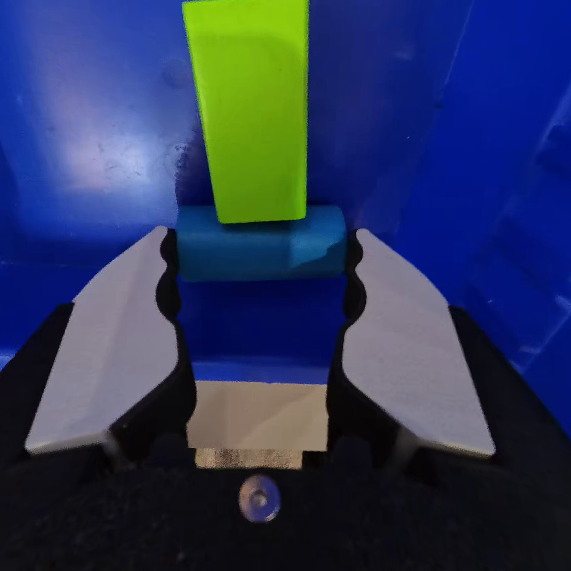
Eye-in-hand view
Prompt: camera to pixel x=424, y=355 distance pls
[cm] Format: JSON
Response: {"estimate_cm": 8.0}

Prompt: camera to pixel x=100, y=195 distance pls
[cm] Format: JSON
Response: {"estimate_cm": 13.8}

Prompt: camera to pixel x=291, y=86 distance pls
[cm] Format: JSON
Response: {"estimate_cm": 8.9}

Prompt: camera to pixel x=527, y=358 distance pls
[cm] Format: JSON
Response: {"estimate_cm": 9.6}

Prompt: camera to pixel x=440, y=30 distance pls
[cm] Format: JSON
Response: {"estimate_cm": 10.7}

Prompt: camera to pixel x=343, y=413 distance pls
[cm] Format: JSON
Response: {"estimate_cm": 7.7}

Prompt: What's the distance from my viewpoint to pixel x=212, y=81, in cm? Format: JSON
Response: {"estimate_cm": 8.6}

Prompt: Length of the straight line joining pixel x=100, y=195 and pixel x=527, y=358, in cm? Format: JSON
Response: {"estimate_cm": 15.6}

